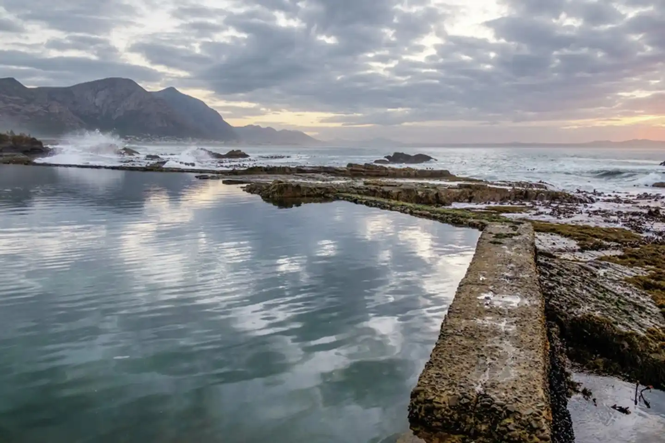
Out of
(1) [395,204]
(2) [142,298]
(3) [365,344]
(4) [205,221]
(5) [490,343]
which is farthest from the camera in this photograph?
(1) [395,204]

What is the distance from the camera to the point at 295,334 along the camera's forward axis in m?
7.49

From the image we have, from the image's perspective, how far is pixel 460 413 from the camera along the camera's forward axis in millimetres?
4645

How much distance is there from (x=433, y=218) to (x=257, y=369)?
586 inches

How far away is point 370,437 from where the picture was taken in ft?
16.4

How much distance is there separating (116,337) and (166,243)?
6.65 meters

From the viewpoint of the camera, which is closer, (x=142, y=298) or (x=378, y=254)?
(x=142, y=298)

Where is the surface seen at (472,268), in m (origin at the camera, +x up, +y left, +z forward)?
(-1.01, -3.02, 9.59)

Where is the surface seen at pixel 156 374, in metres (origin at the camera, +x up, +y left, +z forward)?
(-2.15, 2.46, 6.22)

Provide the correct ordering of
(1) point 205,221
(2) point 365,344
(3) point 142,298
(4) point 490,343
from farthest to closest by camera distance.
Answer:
(1) point 205,221
(3) point 142,298
(2) point 365,344
(4) point 490,343

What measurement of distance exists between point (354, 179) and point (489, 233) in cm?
2687

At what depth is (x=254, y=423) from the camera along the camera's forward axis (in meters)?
5.19

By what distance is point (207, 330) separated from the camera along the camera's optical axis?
759cm

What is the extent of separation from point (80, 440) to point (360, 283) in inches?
253

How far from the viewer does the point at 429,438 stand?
15.0 feet

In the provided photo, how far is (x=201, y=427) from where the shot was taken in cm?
510

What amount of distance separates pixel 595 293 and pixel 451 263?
3570 mm

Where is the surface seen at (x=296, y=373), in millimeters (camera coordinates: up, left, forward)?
(-2143, 511, 6266)

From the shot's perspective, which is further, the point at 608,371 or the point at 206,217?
the point at 206,217

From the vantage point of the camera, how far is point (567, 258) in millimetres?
13656

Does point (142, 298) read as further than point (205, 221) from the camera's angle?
No

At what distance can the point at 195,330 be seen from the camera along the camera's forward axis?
300 inches

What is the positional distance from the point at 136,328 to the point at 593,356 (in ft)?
25.2
